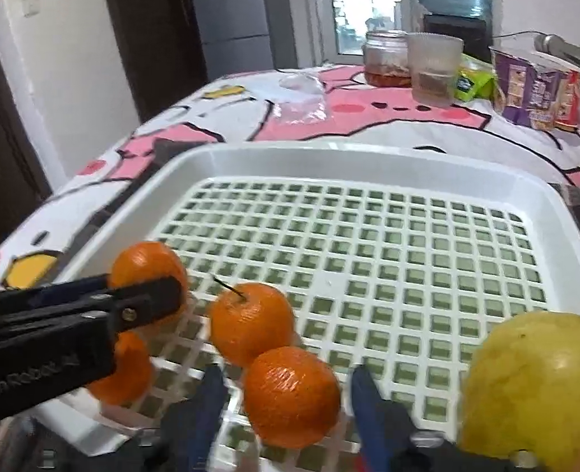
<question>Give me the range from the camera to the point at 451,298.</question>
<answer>16.7 cm.</answer>
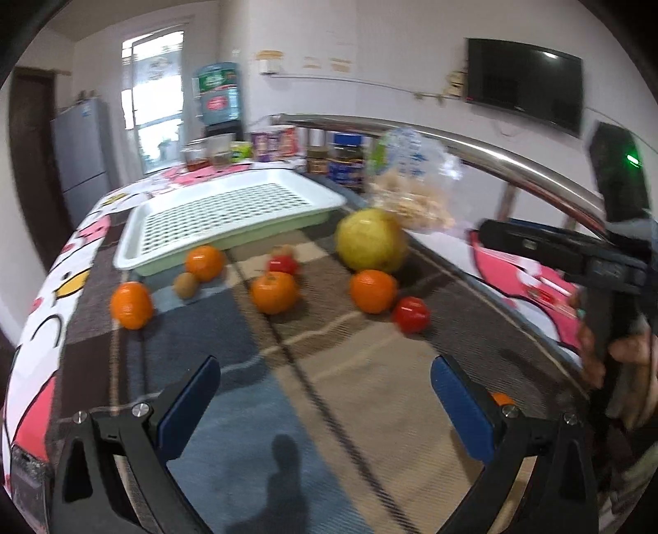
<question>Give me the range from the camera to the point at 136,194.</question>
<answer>54.0 cm.</answer>
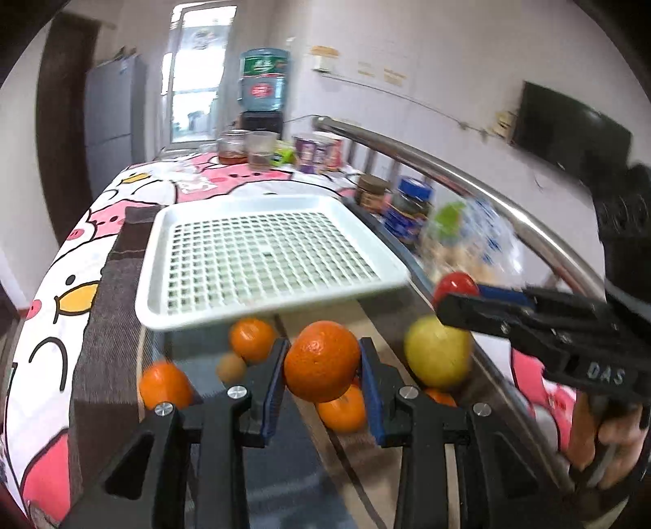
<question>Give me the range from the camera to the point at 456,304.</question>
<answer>11.3 cm.</answer>
